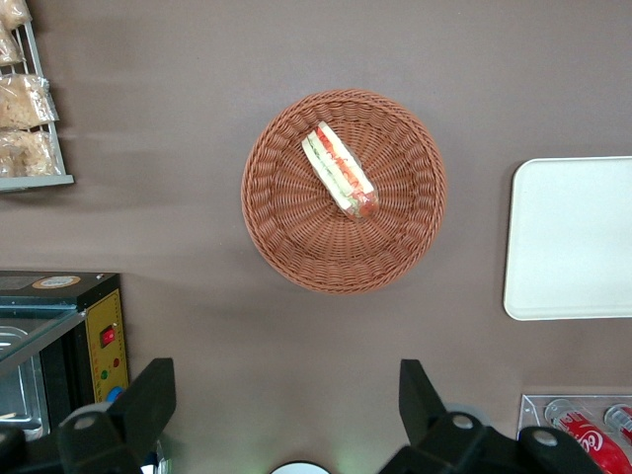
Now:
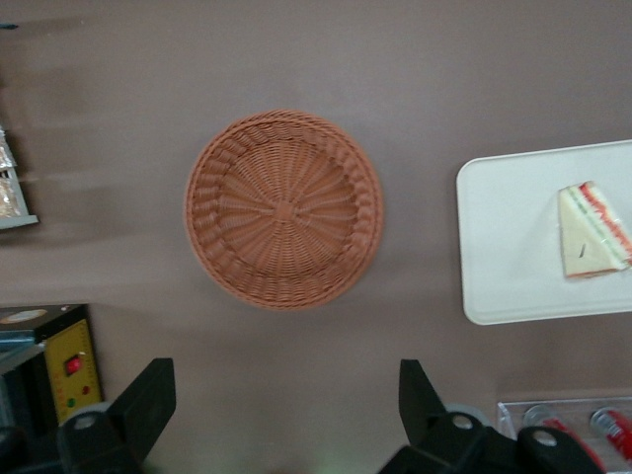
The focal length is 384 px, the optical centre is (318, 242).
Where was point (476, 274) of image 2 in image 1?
[519, 271]
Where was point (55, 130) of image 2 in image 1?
[102, 85]
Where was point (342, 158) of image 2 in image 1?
[408, 145]
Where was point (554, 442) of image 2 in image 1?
on the gripper
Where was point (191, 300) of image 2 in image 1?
[232, 277]
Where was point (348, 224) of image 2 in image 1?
[403, 212]
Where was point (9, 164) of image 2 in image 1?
[51, 117]
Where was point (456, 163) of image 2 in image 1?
[515, 161]
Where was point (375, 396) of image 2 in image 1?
hidden
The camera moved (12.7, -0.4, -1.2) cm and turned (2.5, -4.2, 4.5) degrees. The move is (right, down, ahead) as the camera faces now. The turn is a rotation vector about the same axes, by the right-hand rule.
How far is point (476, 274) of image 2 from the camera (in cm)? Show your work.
In image 1: (519, 271)
Lens distortion: small
With the camera's turn undone = (519, 271) rotated by (-2.5, 4.2, -4.5) degrees = (560, 272)
Disparity in x = 560 − 476 = 84 px
Pixels from centre = 560 − 318 = 242 px
Depth = (focal length × move right − pixels from centre × move ahead) ÷ disparity = (384 × 12.7 − 242 × (-1.2)) ÷ 84 = (4876.8 − (-290.4)) ÷ 84 = 5167.2 ÷ 84 = 61.5 cm
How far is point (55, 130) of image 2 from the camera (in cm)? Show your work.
In image 1: (102, 85)
Lens distortion: small
With the camera's turn undone = (102, 85) rotated by (-2.5, 4.2, -4.5) degrees = (130, 125)
Disparity in x = 130 − 55 = 75 px
Pixels from centre = 130 − 318 = -188 px
Depth = (focal length × move right − pixels from centre × move ahead) ÷ disparity = (384 × 12.7 − (-188) × (-1.2)) ÷ 75 = (4876.8 − 225.6) ÷ 75 = 4651.2 ÷ 75 = 62.0 cm
